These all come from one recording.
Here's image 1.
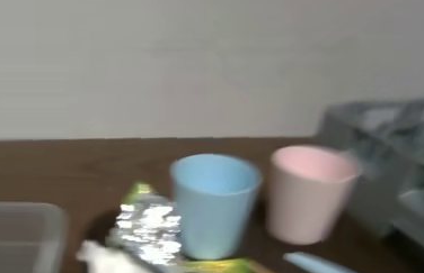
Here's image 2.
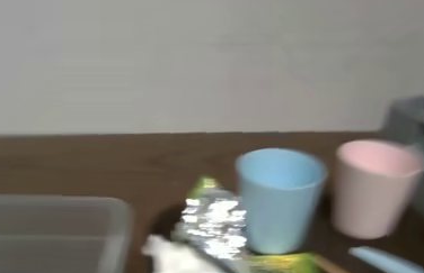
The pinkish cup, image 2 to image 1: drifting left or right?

left

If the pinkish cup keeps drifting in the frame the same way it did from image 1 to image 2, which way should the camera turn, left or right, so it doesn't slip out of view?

right

